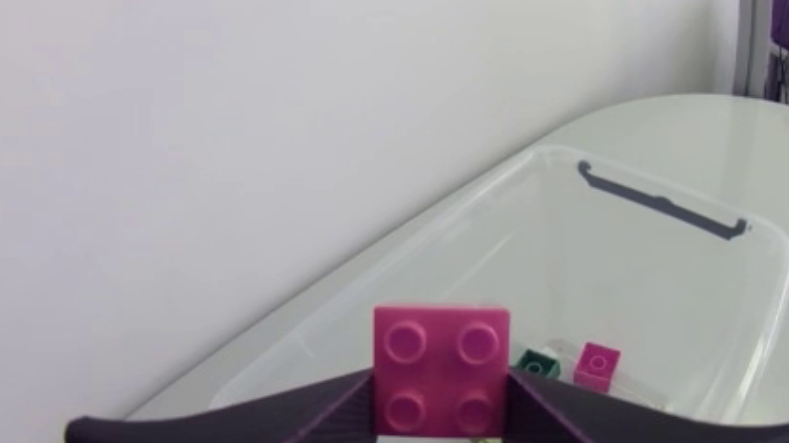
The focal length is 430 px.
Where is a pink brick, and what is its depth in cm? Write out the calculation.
Location: (441, 343)
Edge pixels: (373, 372), (506, 372)
Size in pixels = 506 - 373 = 133 px
Physical size ≈ 3.1 cm
Distance = focal length · physical size / size in pixels = 430 · 3.1 / 133 = 10.0 cm
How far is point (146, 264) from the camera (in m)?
0.364
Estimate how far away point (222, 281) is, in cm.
43.1
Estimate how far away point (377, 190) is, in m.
0.518
